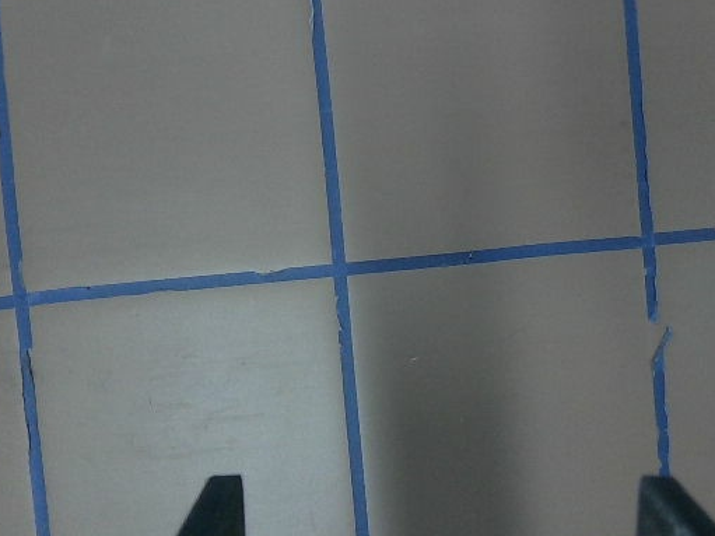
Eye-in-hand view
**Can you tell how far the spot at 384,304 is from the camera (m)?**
0.500 m

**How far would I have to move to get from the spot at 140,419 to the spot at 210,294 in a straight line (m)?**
0.109 m

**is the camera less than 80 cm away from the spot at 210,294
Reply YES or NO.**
YES

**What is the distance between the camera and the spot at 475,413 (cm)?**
50.2 cm

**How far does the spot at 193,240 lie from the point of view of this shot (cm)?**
49.8 cm

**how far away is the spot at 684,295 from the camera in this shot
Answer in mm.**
500 mm

